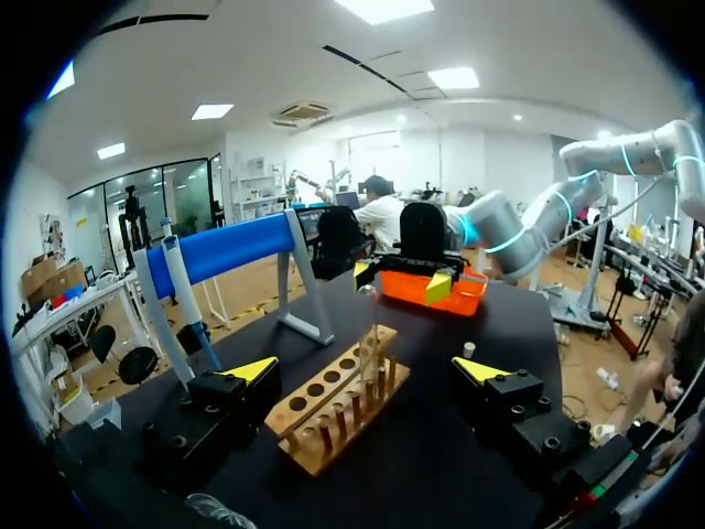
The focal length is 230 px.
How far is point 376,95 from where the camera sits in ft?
9.653

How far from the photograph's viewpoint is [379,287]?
0.723 meters

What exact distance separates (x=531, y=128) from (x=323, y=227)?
472.8 centimetres

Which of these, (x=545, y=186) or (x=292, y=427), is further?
(x=545, y=186)

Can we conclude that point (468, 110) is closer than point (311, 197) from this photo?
Yes

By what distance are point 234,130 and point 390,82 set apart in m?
3.246

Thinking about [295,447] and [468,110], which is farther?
[468,110]

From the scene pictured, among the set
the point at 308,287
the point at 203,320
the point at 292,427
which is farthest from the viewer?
the point at 203,320

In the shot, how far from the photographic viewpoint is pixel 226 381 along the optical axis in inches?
2.62

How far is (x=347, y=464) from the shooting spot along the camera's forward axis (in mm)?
228

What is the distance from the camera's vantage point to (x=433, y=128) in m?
4.454

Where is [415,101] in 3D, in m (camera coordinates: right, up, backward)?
(0.868, 2.933, -3.069)

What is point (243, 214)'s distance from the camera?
4.089m

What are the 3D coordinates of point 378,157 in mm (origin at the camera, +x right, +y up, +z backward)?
(372, 3125, -5574)

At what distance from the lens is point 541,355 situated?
0.373 meters

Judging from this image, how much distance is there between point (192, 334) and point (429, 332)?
1662 mm

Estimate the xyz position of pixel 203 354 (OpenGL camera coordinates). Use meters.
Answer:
(-0.360, -0.175, -0.412)

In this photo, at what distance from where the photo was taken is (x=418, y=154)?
494.8 centimetres

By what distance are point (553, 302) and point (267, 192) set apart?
5212 mm

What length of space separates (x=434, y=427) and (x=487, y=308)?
40.1 centimetres

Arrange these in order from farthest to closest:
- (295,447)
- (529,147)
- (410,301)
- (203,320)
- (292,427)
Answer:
(529,147) → (203,320) → (410,301) → (295,447) → (292,427)

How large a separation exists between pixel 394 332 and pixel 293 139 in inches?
226.85

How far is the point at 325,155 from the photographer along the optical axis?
5.633 m
